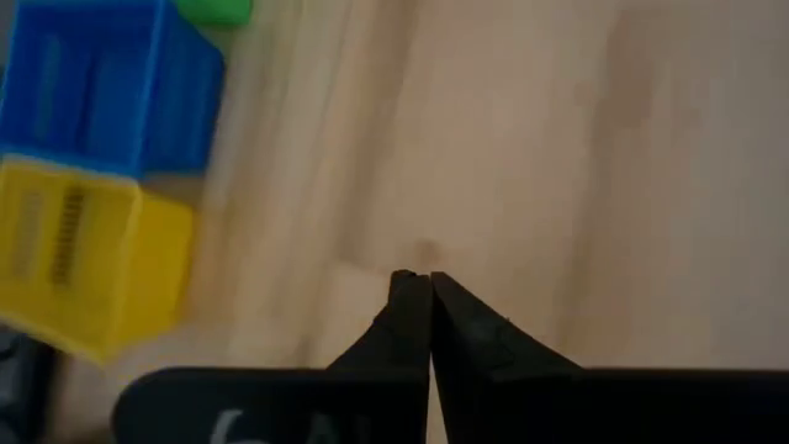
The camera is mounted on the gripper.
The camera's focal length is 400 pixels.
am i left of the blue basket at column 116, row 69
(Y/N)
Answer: N.
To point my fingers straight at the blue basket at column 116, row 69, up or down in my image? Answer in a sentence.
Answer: Per the wrist feed, pointing the jaws at the blue basket at column 116, row 69 needs a move up.
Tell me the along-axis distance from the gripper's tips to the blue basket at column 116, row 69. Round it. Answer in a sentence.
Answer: Along where the gripper points, the separation between its tips and the blue basket at column 116, row 69 is 27 cm.
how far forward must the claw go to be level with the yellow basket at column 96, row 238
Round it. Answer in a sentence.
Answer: The gripper's remaining advance to be level with the yellow basket at column 96, row 238 is 21 cm.
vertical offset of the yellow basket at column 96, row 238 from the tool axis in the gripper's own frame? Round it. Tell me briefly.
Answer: It's 7 cm down in the gripper's frame.
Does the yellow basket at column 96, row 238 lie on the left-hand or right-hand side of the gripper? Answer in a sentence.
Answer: The yellow basket at column 96, row 238 is positioned to the gripper's left.
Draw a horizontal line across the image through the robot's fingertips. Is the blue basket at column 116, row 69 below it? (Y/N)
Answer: N.
